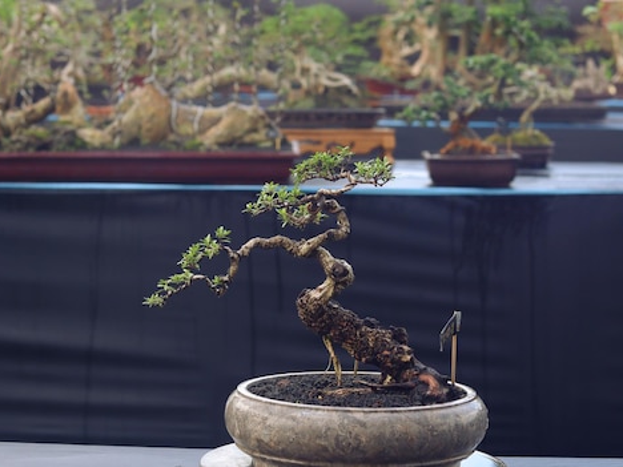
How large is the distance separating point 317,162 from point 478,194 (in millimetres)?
1126

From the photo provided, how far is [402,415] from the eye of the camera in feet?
6.26

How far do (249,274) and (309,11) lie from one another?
3.10m

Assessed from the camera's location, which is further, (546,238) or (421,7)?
(421,7)

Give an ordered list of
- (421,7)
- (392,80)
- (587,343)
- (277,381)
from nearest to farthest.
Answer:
1. (277,381)
2. (587,343)
3. (421,7)
4. (392,80)

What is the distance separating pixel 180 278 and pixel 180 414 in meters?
1.24

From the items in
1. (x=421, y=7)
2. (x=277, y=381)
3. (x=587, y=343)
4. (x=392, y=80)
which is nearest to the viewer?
(x=277, y=381)

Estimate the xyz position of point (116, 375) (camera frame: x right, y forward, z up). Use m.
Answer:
(-0.55, 3.28, -0.40)

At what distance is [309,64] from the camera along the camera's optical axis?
5.72m

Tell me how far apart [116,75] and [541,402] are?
2.88 m

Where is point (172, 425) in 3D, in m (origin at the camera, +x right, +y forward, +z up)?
(-0.39, 3.27, -0.54)

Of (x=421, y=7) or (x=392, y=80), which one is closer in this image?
(x=421, y=7)

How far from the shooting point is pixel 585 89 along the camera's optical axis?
276 inches

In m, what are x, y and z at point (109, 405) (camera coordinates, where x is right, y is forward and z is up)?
(-0.57, 3.29, -0.48)

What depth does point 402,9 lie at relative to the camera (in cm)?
673

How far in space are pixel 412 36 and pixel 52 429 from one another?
360cm

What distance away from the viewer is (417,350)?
3.25m

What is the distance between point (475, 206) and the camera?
3.23 meters

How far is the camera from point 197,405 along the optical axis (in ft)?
10.7

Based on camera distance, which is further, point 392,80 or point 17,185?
point 392,80

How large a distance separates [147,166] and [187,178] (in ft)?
0.43

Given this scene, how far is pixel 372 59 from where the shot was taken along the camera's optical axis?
863cm

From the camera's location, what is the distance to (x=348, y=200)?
3233mm
